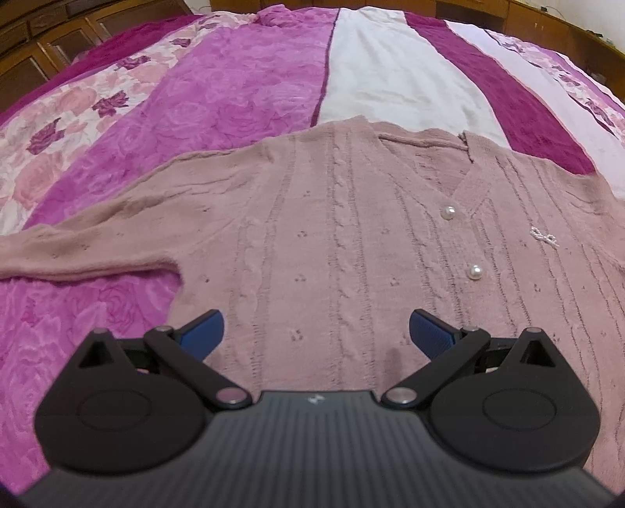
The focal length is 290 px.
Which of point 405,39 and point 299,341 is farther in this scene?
point 405,39

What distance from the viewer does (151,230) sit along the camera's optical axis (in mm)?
248

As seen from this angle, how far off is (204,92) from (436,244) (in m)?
0.44

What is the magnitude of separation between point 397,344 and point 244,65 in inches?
24.14

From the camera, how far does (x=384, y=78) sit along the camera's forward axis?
45.7 centimetres

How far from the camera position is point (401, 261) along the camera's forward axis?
221mm

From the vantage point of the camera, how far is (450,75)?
48.1 cm

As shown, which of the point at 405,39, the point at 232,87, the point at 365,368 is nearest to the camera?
the point at 365,368

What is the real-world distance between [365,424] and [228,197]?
26.4cm

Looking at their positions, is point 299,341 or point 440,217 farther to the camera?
point 440,217

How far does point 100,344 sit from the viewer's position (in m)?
0.07

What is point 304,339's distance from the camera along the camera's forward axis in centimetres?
18.2

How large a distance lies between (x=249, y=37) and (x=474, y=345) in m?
0.97

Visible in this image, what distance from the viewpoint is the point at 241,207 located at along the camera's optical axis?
0.27 m

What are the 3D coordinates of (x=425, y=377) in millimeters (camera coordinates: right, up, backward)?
(28, -35, -65)

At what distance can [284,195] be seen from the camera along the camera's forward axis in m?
0.27

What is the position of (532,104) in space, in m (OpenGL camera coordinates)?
(0.442, 0.281, -0.423)

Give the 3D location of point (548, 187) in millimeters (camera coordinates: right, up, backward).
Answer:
(294, 68, -276)

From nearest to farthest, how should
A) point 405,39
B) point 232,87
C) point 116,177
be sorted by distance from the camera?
point 116,177 → point 232,87 → point 405,39

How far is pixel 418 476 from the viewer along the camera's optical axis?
3.6 centimetres

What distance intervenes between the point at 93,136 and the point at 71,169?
0.09 meters

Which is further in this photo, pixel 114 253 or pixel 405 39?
pixel 405 39

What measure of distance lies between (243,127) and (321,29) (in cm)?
66.1
